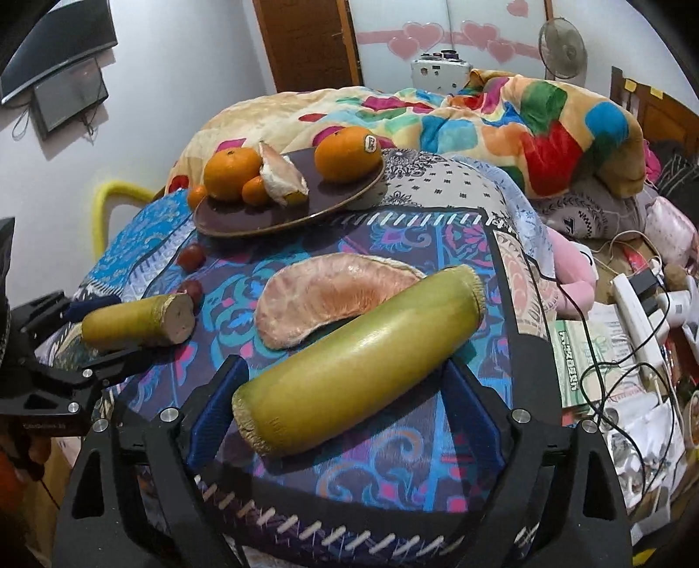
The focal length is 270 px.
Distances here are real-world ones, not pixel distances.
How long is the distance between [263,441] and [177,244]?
24.2 centimetres

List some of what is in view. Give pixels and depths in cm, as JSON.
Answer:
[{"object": "pomelo segment", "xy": [323, 297], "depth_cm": 14.0}]

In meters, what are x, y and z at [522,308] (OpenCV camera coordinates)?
(0.101, 0.011, 0.127)

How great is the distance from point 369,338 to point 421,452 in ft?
0.18

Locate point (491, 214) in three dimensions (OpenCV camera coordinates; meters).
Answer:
(0.118, -0.059, 0.183)

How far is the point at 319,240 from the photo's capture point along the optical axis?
0.653 feet

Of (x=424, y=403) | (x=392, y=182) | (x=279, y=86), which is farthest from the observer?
(x=279, y=86)

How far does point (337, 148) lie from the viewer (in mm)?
210

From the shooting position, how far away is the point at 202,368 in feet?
0.44

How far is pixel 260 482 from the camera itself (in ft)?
0.30

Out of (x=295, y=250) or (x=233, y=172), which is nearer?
(x=295, y=250)

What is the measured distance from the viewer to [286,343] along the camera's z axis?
13.6cm

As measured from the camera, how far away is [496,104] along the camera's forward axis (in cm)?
52.8

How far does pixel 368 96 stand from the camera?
788 millimetres

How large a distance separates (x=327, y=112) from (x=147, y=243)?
601 millimetres

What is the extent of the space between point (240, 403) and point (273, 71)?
2.98 m

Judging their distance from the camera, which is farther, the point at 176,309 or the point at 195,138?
the point at 195,138

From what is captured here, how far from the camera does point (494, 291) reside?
0.450 ft
